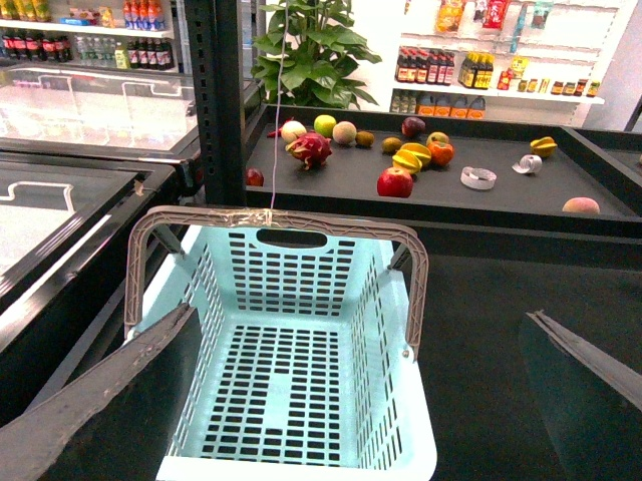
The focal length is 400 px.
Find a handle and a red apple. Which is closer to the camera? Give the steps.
Handle: at (171, 214), depth ≈ 37.8 cm
Red apple: at (395, 180), depth ≈ 108.3 cm
Depths: 37.8 < 108.3
Closer: handle
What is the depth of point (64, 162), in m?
0.848
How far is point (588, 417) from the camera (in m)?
0.078
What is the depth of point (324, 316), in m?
0.691
